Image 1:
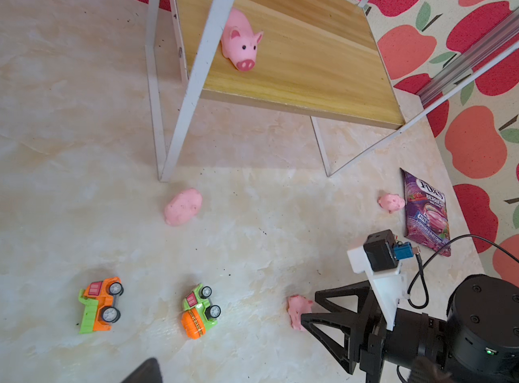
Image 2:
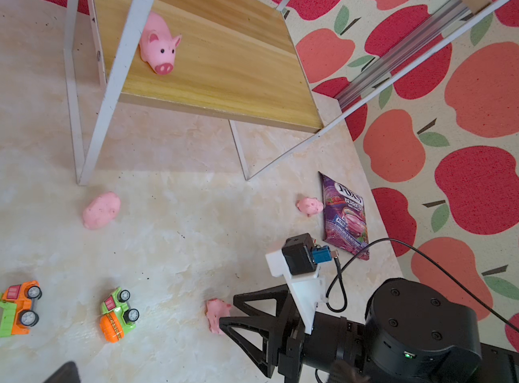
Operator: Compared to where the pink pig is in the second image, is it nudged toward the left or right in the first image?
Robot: right
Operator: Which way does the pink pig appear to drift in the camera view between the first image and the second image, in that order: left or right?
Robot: left
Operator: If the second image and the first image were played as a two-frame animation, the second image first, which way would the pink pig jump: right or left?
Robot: right
